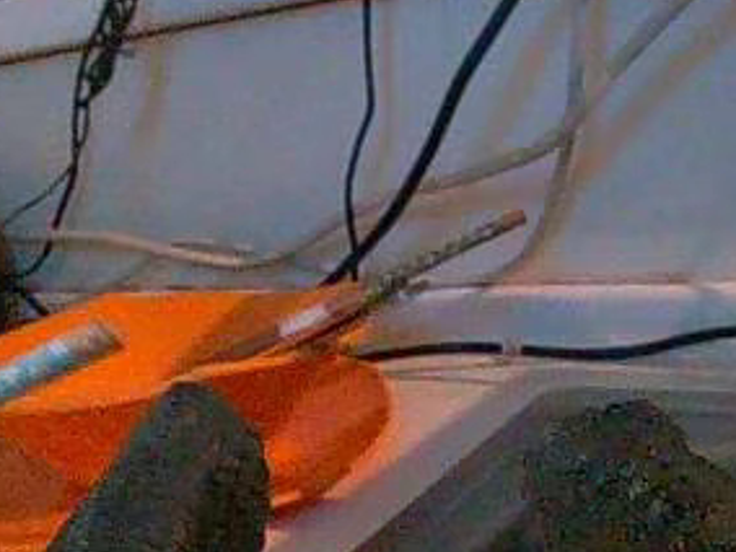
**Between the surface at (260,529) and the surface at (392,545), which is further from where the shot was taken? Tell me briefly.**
The surface at (392,545), it's more distant.

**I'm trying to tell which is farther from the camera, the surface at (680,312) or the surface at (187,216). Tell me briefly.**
I'd go with the surface at (187,216).

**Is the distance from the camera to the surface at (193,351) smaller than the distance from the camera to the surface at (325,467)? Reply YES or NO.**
NO

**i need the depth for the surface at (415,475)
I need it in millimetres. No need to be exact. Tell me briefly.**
Looks like 413 mm.

